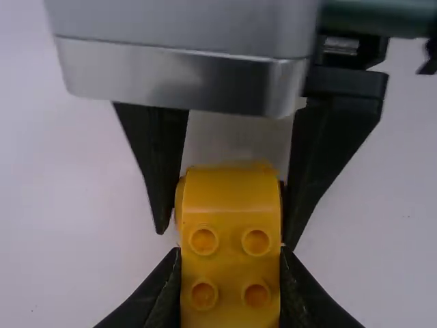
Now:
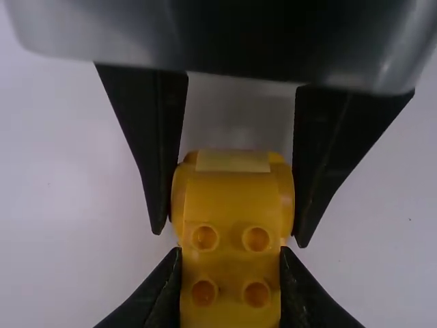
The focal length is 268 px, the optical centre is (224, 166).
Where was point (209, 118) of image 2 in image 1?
[225, 131]
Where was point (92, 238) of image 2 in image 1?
[125, 232]
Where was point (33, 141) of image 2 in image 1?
[80, 152]
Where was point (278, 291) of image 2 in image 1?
on the gripper
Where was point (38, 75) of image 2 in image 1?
[86, 99]
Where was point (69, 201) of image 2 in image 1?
[107, 201]
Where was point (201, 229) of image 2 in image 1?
moved
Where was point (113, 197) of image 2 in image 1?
[142, 197]
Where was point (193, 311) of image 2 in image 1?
moved
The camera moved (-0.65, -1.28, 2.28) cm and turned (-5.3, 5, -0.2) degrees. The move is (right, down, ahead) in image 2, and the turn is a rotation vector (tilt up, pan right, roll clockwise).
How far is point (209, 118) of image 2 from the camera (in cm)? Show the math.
Match in image 1: (225, 131)
Lens distortion: small
Without the rotation = (225, 131) rotated by (5.3, -5, 0.2) degrees = (202, 105)
Disparity in y = 105 - 118 = -13 px
Pixels from centre = 105 - 166 = -61 px
Depth = (focal length · move down - pixels from centre · move ahead) / disparity = (268 · (-1.28) - (-61) · 2.28) / (-13) = (-343.04 - (-139.08)) / (-13) = -203.96 / (-13) = 15.7 cm
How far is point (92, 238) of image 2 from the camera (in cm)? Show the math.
Match in image 1: (125, 232)
Lens distortion: small
Without the rotation = (125, 232) rotated by (5.3, -5, 0.2) degrees = (99, 208)
Disparity in y = 208 - 238 = -30 px
Pixels from centre = 208 - 166 = 42 px
Depth = (focal length · move down - pixels from centre · move ahead) / disparity = (268 · (-1.28) - 42 · 2.28) / (-30) = (-343.04 - 95.76) / (-30) = -438.8 / (-30) = 14.6 cm
